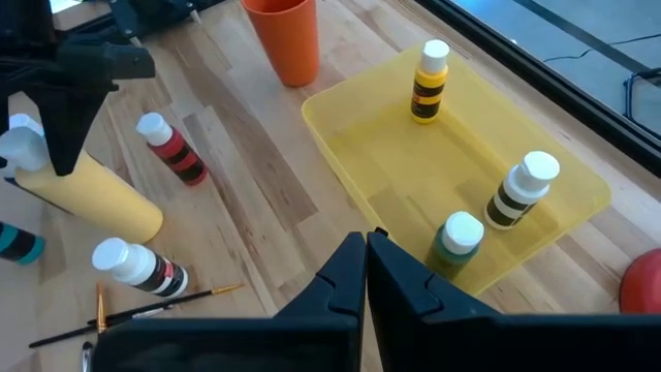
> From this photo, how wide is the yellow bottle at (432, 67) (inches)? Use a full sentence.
To fit around the yellow bottle at (432, 67), the fingers should spread 1.3 inches.
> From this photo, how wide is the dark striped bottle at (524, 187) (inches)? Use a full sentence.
To fit around the dark striped bottle at (524, 187), the fingers should spread 1.3 inches.
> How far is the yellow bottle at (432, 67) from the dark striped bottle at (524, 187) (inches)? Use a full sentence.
The vector from the yellow bottle at (432, 67) to the dark striped bottle at (524, 187) has a length of 6.0 inches.
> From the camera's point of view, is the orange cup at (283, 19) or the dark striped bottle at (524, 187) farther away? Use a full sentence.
Out of the dark striped bottle at (524, 187) and the orange cup at (283, 19), the one further from the camera is the orange cup.
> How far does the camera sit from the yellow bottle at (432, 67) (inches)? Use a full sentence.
The z-distance from the camera to the yellow bottle at (432, 67) is 13.5 inches.
